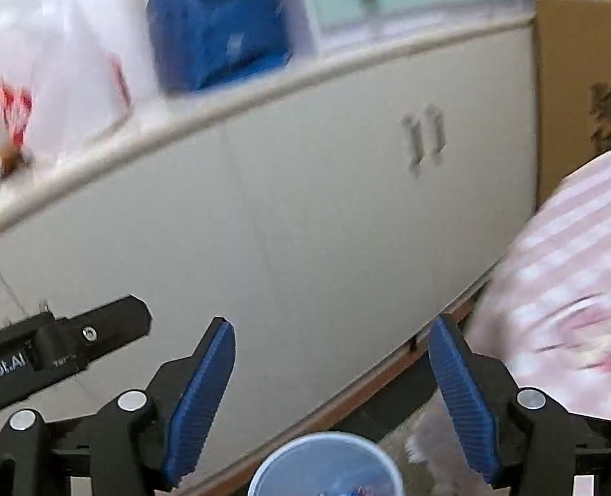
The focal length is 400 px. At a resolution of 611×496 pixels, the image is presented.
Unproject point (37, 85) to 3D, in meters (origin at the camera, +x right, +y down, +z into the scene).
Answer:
(-0.455, -0.260, 0.512)

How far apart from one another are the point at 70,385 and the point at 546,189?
130.1 cm

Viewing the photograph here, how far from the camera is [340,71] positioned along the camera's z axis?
59.7 centimetres

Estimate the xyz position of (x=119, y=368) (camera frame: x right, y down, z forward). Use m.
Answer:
(-0.302, 0.197, 0.572)

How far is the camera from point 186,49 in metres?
0.619

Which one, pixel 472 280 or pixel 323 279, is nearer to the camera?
pixel 323 279

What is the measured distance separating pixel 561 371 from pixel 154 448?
16.8cm

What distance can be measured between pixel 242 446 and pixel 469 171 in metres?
0.818

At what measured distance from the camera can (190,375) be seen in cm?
9.2

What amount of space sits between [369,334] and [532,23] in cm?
93.7

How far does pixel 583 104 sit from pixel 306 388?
3.262 feet

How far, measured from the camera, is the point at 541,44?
2.672 ft

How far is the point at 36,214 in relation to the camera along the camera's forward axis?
430 mm

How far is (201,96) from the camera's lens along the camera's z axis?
62.9 centimetres

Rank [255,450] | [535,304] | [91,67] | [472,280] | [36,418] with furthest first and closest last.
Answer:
[472,280], [255,450], [91,67], [535,304], [36,418]

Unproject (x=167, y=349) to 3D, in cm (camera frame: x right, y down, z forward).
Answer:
(-22.7, 16.9, 61.2)

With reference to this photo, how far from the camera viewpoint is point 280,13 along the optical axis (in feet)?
2.250

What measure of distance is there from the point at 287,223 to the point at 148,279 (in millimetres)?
242

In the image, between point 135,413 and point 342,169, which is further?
point 342,169

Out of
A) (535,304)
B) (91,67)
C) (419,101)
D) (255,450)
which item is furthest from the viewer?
(255,450)

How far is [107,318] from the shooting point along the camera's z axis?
0.462 ft

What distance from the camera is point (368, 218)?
74.5 centimetres

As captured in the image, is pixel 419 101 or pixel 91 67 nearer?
pixel 91 67
